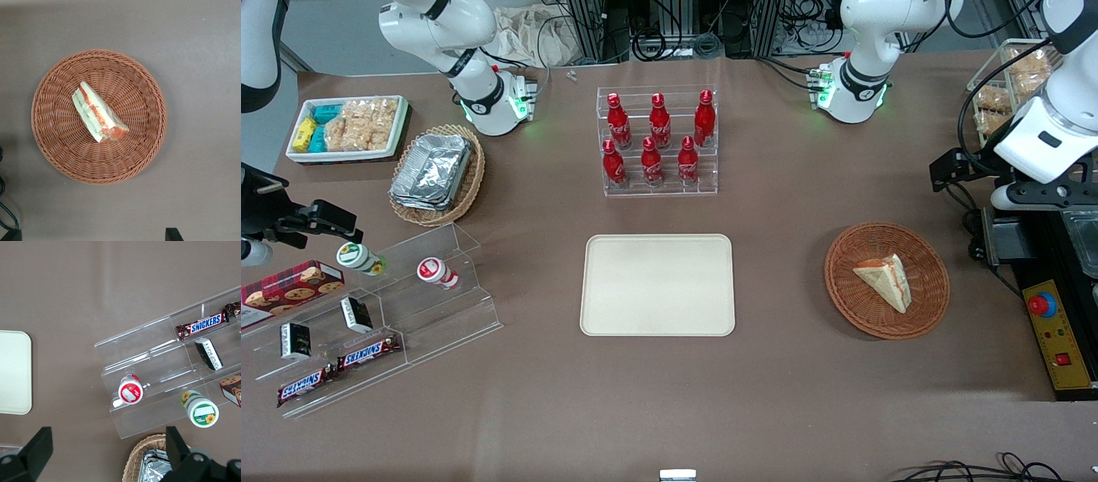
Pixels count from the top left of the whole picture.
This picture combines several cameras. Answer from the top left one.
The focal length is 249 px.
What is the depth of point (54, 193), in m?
0.627
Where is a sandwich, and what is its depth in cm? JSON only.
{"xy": [99, 112], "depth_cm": 48.7}
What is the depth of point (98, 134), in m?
0.472
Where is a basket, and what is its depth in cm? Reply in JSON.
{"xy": [58, 145], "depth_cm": 57.9}
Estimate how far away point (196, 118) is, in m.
0.593
